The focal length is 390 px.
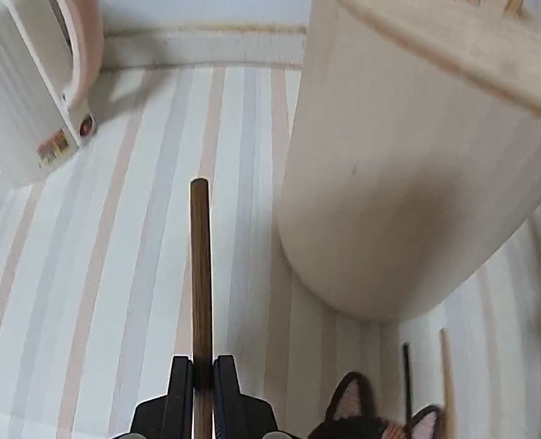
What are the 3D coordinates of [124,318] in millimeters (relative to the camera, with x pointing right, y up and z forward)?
(-97, -66, 238)

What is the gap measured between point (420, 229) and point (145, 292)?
18.2 centimetres

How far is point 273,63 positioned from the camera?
0.382 metres

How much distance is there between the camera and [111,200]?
0.287 meters

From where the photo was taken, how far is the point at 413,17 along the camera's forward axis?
108 millimetres

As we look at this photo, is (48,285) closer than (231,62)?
Yes

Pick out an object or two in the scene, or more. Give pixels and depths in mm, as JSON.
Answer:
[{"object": "brown bamboo chopstick", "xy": [201, 273], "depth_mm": 119}]

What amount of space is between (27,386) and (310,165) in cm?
22.8

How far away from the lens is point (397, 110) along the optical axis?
0.122 m

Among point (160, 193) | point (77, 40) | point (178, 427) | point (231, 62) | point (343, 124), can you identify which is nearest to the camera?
point (178, 427)

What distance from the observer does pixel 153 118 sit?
0.337 metres

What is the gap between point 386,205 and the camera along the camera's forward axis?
157 millimetres

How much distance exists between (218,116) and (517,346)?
0.319 m

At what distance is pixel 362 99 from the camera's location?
130 mm

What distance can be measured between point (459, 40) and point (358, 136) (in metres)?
0.055

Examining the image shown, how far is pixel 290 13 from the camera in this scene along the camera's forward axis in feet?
1.128

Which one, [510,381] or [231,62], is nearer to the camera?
[510,381]

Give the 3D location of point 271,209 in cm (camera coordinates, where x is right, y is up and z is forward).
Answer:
(0.1, 0.7, 29.1)
